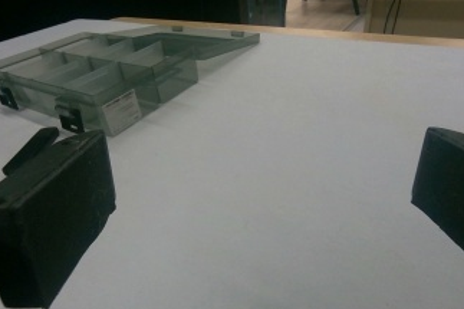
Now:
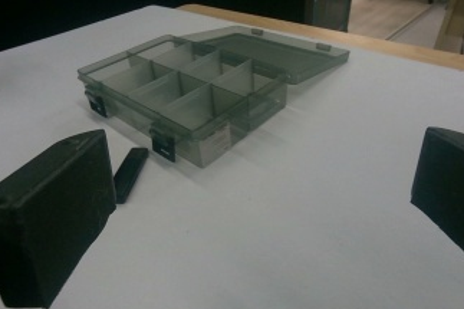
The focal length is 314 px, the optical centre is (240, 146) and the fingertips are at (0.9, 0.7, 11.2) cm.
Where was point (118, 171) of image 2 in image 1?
[23, 148]
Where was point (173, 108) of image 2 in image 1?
[79, 85]
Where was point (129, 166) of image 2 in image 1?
[36, 143]
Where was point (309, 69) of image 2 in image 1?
[218, 48]
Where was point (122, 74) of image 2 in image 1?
[32, 65]
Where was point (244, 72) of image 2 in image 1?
[155, 53]
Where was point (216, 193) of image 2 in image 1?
[123, 154]
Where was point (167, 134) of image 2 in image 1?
[72, 106]
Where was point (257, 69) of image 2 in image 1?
[171, 54]
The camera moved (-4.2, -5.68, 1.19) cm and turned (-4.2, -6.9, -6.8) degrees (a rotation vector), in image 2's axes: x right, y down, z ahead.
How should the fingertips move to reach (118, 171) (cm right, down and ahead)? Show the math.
Match in image 1: (23, 148)
Lens distortion: small
Corrected for the turn = (23, 148) rotated by (4.2, 6.9, 6.8) degrees = (76, 104)
Parallax in y = 104 - 171 = -67 px
Pixels from centre = 104 - 146 = -42 px
Depth = (focal length * move down - pixels from centre * move ahead) / parallax = (314 * (-5.68) - (-42) * 1.19) / (-67) = (-1783.52 - (-49.98)) / (-67) = -1733.54 / (-67) = 25.9 cm
Right of the camera = (x - centre x) * depth / focal length = (118 - 240) * 25.9 / 314 = -10.1 cm
Down from the camera = (y - centre y) * depth / focal length = (171 - 146) * 25.9 / 314 = 2.1 cm
Offset = (right, down, depth) - fingertips = (-10.1, 2.1, 25.9) - (0.9, 0.7, 11.2) = (-11.0, 1.4, 14.7) cm
Between the fingers? no
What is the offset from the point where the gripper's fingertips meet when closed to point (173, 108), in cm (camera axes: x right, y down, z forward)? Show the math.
Match in image 1: (79, 85)
Lens distortion: small
Corrected for the turn = (79, 85) rotated by (4.2, 6.9, 6.8) degrees = (131, 49)
Parallax in y = 49 - 108 = -59 px
Pixels from centre = 49 - 146 = -97 px
Depth = (focal length * move down - pixels from centre * move ahead) / parallax = (314 * (-5.68) - (-97) * 1.19) / (-59) = (-1783.52 - (-115.43)) / (-59) = -1668.09 / (-59) = 28.3 cm
Right of the camera = (x - centre x) * depth / focal length = (173 - 240) * 28.3 / 314 = -6.0 cm
Down from the camera = (y - centre y) * depth / focal length = (108 - 146) * 28.3 / 314 = -3.4 cm
Offset = (right, down, depth) - fingertips = (-6.0, -3.4, 28.3) - (0.9, 0.7, 11.2) = (-6.9, -4.1, 17.1) cm
Between the fingers? no
